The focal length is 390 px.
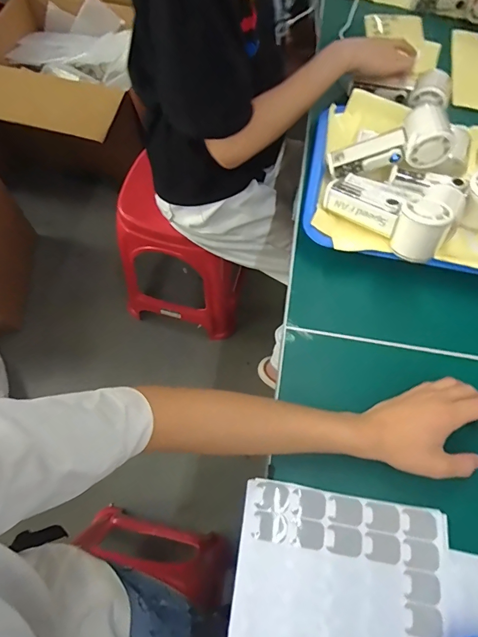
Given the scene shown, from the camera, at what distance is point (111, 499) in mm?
1053

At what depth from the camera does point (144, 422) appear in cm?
33.8

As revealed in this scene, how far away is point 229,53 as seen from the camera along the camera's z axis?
20.29 inches

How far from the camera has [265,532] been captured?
37.9cm

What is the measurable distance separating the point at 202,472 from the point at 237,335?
41.4 centimetres

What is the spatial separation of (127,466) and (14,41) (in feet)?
4.887

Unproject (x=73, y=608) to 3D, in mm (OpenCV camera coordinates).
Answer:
(-191, 336, 452)

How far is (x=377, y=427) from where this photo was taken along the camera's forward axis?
0.382 metres

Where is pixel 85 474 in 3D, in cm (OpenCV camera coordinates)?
(-11.7, 11.9, 29.8)

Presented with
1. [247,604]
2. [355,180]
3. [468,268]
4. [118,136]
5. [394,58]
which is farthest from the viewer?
[118,136]

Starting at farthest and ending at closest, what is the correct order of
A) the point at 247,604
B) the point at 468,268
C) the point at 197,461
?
the point at 197,461 → the point at 468,268 → the point at 247,604

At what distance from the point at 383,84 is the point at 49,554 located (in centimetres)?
84.2

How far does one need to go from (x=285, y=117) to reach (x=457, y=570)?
0.586 m

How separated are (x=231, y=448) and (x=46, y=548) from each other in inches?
13.11

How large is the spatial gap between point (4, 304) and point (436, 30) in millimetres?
1310

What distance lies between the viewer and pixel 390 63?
594mm

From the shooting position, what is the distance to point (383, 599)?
0.364 meters

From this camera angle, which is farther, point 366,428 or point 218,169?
point 218,169

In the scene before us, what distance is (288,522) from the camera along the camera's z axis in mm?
385

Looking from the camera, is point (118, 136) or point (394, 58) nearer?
point (394, 58)

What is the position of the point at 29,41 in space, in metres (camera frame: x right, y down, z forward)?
(-0.738, -0.976, 1.376)

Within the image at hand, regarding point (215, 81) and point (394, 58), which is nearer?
point (215, 81)

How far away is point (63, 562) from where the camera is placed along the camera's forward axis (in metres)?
0.491
